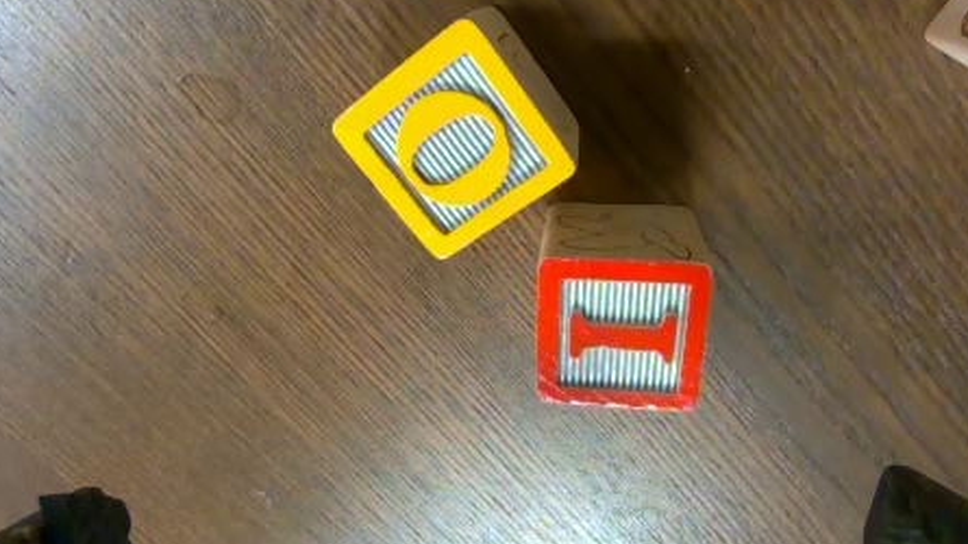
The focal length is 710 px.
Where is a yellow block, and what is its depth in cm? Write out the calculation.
Position in the image: (490, 90)
Edges: (407, 60), (516, 209)
Size in the image = √((516 − 407)² + (209 − 60)²) = 185 px
True size ≈ 3.0 cm
Depth = focal length × true size ÷ size in the image = 710 × 3.0 ÷ 185 = 11.5 cm
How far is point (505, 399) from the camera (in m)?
0.172
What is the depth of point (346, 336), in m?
0.171
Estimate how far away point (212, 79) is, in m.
0.150
